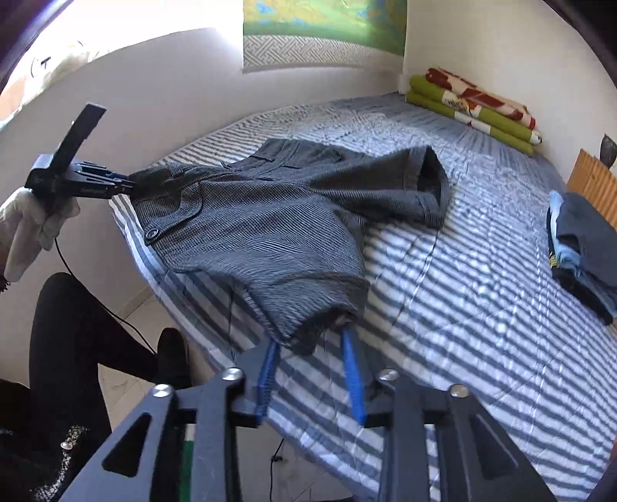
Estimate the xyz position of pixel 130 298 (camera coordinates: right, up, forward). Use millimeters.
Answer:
(-755, -127, 797)

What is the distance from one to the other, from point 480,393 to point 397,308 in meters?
0.154

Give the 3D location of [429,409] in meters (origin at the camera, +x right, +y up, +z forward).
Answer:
(0.040, -0.047, 0.062)

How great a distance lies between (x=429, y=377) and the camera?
0.217 meters

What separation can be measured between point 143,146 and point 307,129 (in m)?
0.534

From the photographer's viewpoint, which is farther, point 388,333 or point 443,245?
point 443,245

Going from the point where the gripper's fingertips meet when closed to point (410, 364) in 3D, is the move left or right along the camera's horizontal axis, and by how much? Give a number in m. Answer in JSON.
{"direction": "right", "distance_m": 0.109}

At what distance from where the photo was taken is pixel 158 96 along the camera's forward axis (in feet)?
1.540

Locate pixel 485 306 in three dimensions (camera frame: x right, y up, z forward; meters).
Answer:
(0.249, -0.055, 0.269)

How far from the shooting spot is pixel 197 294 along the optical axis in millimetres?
278

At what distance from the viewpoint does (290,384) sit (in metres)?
0.210

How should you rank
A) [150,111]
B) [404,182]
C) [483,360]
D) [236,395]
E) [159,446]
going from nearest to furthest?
[159,446] < [236,395] < [483,360] < [404,182] < [150,111]

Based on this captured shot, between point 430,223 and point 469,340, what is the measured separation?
0.192 m

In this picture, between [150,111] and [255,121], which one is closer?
[150,111]

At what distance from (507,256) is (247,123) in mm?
912

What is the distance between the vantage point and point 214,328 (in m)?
0.257

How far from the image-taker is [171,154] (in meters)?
0.625

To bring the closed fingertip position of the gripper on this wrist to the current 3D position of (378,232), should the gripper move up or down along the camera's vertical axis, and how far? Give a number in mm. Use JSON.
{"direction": "up", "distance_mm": 89}

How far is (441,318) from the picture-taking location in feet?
0.861

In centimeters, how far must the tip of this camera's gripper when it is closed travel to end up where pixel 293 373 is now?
11.0

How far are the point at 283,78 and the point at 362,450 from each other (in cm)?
114.7

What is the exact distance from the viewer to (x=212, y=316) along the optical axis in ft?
0.868

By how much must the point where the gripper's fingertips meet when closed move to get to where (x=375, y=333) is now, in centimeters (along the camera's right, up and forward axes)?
(7.2, -3.6, 12.3)

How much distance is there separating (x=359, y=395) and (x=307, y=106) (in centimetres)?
111.0

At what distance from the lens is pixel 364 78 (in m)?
1.159

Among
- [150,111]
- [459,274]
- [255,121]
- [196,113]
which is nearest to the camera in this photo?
[459,274]

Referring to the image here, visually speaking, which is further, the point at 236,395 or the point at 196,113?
the point at 196,113
